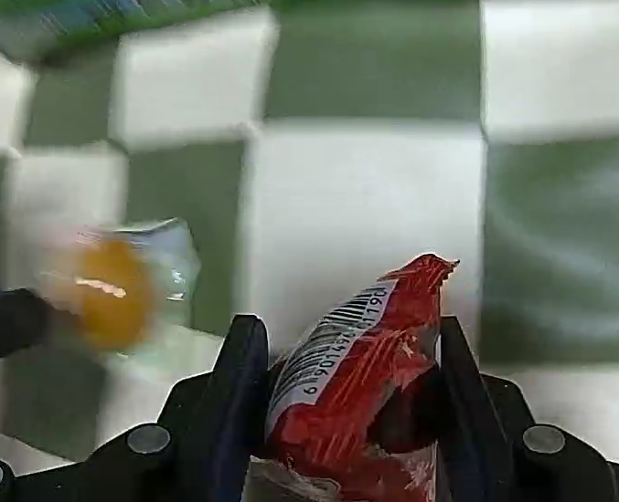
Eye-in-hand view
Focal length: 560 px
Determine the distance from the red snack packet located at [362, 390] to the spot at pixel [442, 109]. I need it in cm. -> Roughly 12.0 centimeters.
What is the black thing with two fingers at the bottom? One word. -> Gripper
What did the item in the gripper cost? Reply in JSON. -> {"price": null, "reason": "can't tell from the photo"}
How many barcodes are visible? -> Just one
